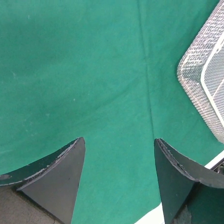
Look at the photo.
<question>The tray @ column 190, row 65 is on the left or the right of the end effector?</question>
<answer>right</answer>
<question>Given the gripper's current pointing direction, how far ahead of the fingertips is the tray @ column 190, row 65 (centimeters)? Digits only.</question>
<answer>21.7</answer>
